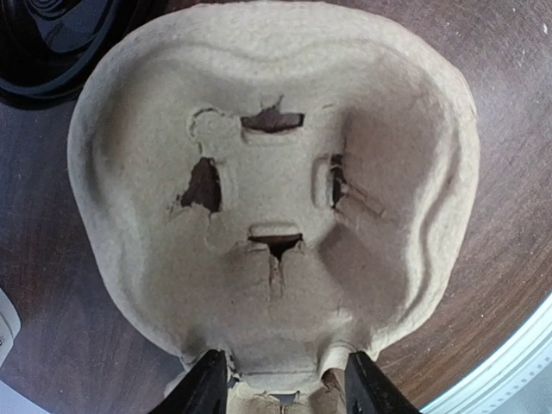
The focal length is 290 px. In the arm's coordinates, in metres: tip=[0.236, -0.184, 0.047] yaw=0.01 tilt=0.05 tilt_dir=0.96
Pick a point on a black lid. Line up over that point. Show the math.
Black lid: at (50, 66)
Spot straight below the gripper: (286, 366)
Offset right in the image: about -0.080 m
Offset up in the image: about 0.105 m
Image right, in the arm's axes = (cos(yaw), sin(yaw)) = (cos(0.01), sin(0.01)) = (1.000, 0.010)
Image up, in the arm's axes = (-sin(yaw), cos(yaw)) = (-0.010, 1.000)
Move = offset right * image right + offset up * image up = -0.080 * (1.000, 0.010) + 0.105 * (-0.010, 1.000) = (-0.081, 0.104) m
New position = tip + move = (0.236, -0.184) + (-0.081, 0.104) = (0.155, -0.080) m
Distance to move = sqrt((-0.081)^2 + 0.104^2) = 0.132 m
Lined up before the move (within 0.02 m)? 0.132 >= 0.02, so no
